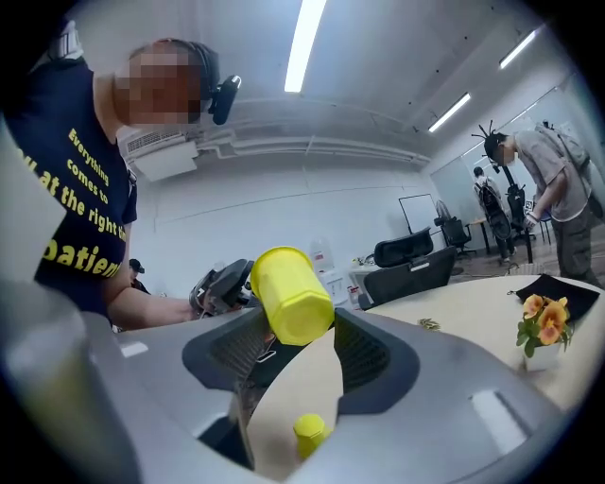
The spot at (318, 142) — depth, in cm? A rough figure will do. 200 centimeters
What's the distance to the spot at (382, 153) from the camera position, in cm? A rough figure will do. 251 centimeters
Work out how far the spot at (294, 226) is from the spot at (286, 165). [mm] 1172 millimeters
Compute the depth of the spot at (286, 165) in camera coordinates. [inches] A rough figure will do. 95 inches
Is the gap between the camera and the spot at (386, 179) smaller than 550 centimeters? yes
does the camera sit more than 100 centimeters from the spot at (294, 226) yes
